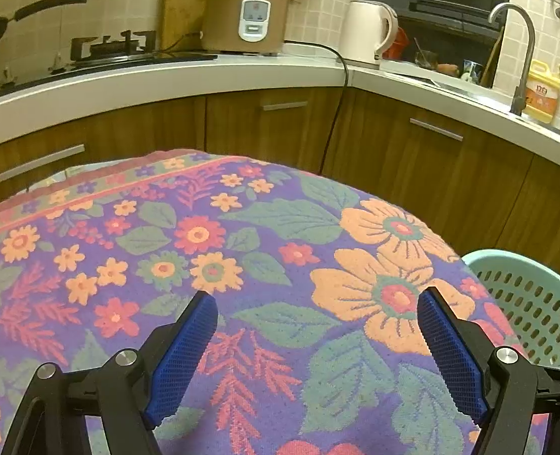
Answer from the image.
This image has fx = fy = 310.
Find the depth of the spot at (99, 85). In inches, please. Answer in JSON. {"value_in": 13.5}
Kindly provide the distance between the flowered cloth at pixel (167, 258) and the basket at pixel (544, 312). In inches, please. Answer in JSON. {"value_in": 20.1}
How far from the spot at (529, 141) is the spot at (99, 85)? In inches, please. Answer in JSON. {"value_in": 32.0}
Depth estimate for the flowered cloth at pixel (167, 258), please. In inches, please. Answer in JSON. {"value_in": 9.2}
